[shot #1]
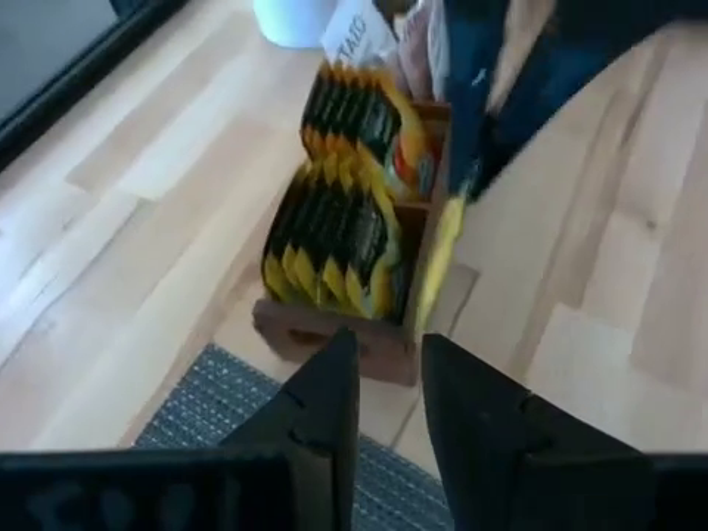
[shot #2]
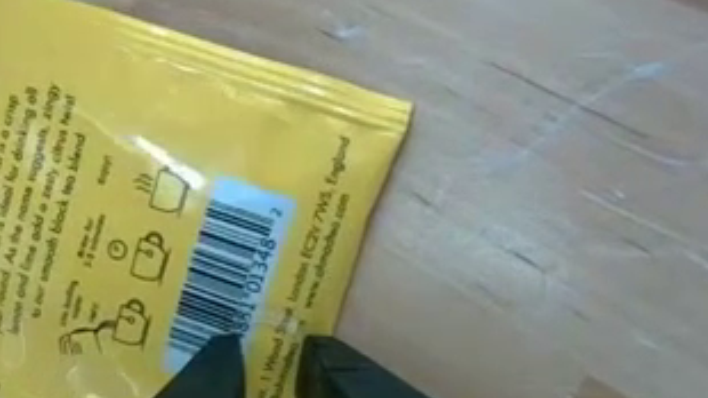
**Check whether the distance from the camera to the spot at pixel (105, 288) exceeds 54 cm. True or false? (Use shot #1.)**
false

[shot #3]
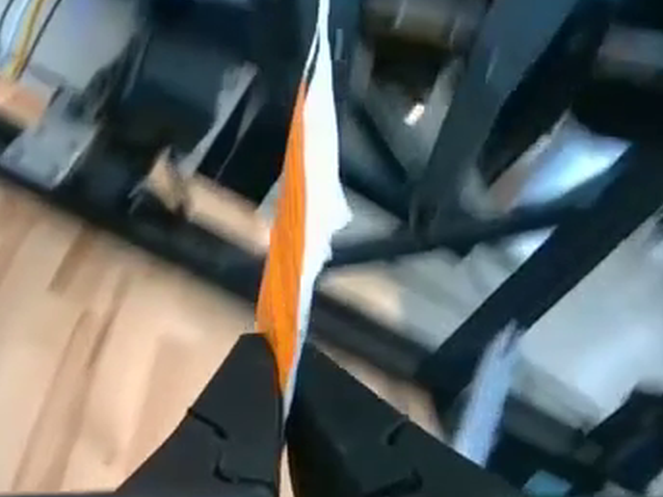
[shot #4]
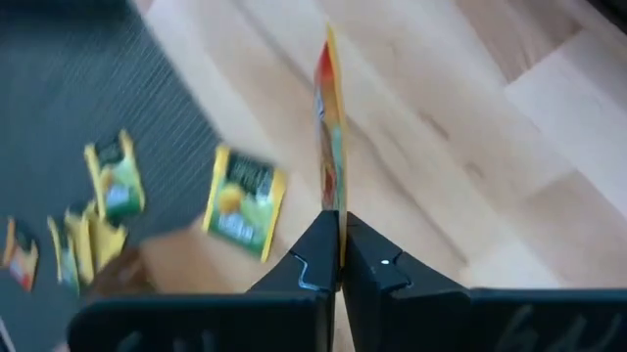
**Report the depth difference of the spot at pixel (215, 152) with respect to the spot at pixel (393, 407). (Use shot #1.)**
11.3 cm

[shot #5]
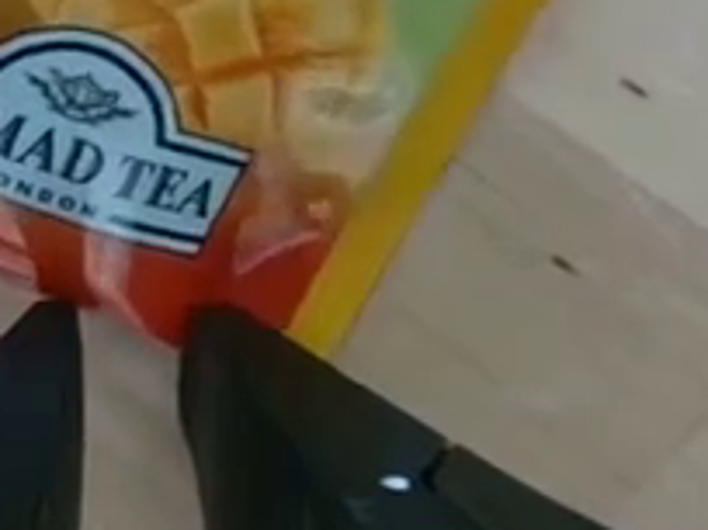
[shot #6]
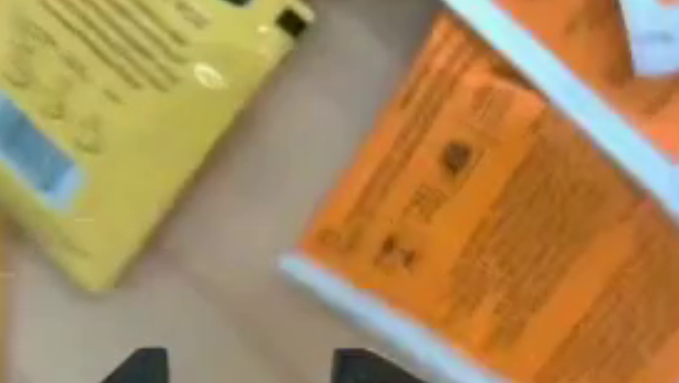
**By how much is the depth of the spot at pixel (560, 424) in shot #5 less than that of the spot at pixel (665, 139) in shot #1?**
22.9 cm

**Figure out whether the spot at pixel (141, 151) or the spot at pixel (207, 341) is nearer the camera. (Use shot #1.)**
the spot at pixel (207, 341)

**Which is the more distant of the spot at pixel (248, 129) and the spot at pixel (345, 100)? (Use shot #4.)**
the spot at pixel (248, 129)

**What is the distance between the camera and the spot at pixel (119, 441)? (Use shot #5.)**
10.5 cm

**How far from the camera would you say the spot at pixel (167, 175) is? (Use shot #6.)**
16.3 cm

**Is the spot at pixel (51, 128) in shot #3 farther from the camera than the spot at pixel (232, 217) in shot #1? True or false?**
true

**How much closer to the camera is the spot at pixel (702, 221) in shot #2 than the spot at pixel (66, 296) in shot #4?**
28.1 cm

